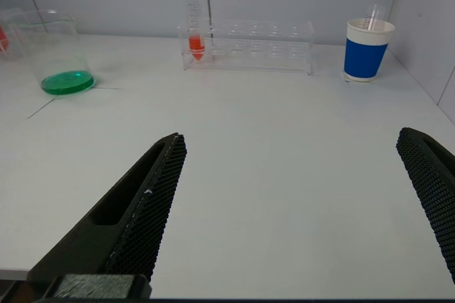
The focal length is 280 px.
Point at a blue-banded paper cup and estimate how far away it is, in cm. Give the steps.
Position in the image: (366, 40)
Opposite edges: (365, 81), (370, 30)
Span in the image = sqrt((370 - 365)^2 + (81 - 30)^2) = 51 px
True span: about 8.8 cm
Distance = focal length * true span / span in the image = 280 * 8.8 / 51 = 48.3 cm
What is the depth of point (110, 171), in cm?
30.3
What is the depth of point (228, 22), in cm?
64.0
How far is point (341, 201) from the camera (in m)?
0.282
